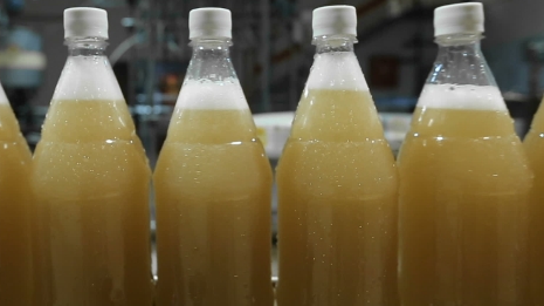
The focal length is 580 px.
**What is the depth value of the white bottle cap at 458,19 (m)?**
0.350 meters

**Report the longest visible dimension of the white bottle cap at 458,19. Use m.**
0.030 meters

